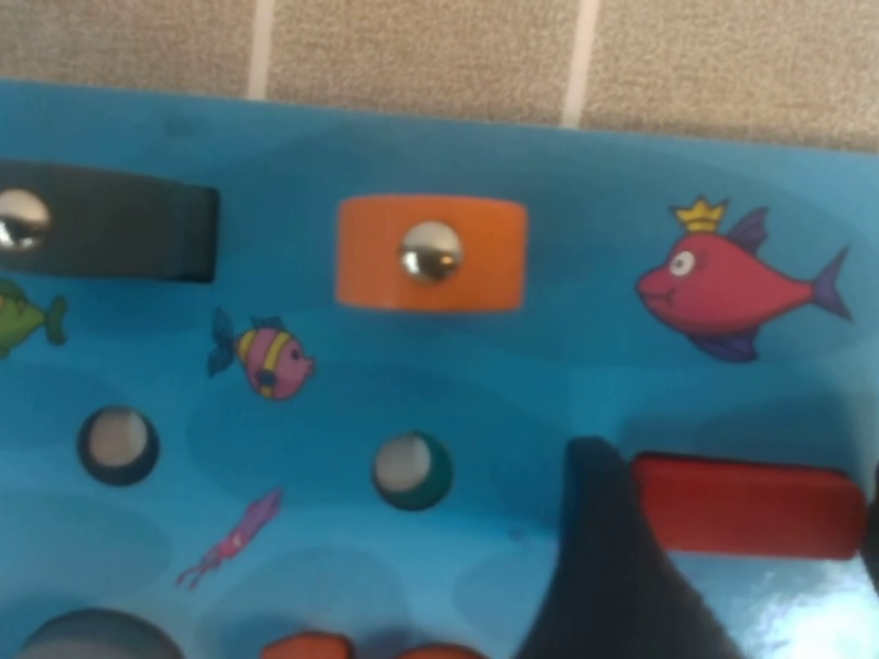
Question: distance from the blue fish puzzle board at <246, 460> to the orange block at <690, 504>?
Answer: 6.8cm.

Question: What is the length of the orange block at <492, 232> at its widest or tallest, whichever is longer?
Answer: 2.3cm.

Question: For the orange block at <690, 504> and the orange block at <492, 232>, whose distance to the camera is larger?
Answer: The orange block at <690, 504>.

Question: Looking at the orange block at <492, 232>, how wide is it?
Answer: 1.3cm.

